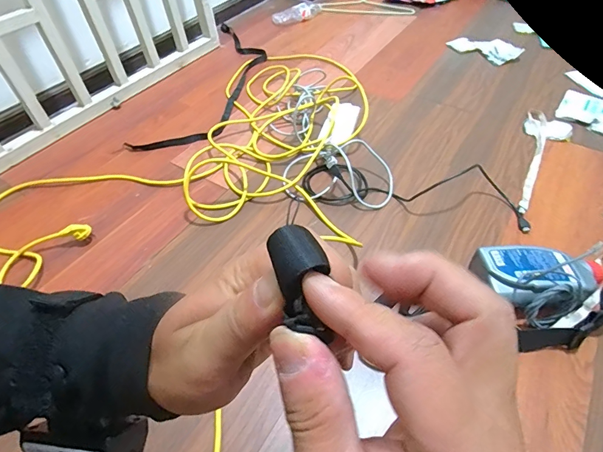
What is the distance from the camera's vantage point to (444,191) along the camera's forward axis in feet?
2.88

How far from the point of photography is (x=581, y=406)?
0.57 m

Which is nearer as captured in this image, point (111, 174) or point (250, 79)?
point (111, 174)

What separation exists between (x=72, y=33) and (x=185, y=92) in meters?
0.31

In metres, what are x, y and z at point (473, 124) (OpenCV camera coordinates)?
(0.462, -0.274, 1.040)

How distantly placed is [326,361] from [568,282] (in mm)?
662

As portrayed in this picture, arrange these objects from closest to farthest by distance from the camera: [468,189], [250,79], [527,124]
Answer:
[468,189] → [527,124] → [250,79]

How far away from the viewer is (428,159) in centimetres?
94.1

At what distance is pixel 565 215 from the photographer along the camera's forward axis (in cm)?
82.8

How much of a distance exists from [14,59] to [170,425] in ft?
2.90

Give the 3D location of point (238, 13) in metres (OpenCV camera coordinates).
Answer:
(-0.244, -0.822, 1.495)

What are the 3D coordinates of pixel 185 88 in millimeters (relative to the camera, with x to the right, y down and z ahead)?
(-346, -409, 1148)

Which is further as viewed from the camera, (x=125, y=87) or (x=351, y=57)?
(x=351, y=57)

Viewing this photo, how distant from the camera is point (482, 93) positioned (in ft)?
3.73

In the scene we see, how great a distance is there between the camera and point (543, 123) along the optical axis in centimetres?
103.2

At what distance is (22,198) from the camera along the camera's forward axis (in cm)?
85.0

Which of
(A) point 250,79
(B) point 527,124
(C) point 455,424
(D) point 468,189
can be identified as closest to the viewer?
(C) point 455,424

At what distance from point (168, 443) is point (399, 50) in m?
1.28

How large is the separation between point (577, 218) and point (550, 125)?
32.9 cm

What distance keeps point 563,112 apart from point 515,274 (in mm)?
667

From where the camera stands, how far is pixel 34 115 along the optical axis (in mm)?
946

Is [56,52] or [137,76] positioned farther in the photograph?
[137,76]

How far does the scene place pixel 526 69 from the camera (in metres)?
1.24
